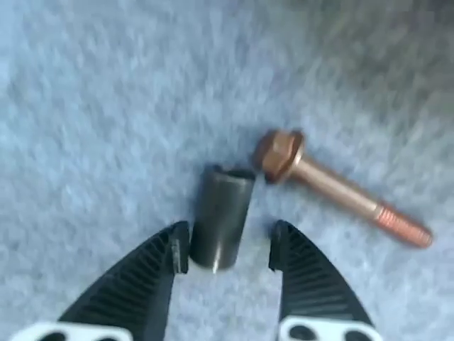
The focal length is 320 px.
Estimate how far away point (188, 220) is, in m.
0.127
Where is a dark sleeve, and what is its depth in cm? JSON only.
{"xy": [221, 214], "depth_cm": 11.6}
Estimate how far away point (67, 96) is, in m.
0.117
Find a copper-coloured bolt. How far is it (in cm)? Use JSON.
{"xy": [340, 192], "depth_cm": 11.6}
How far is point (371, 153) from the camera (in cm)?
11.8
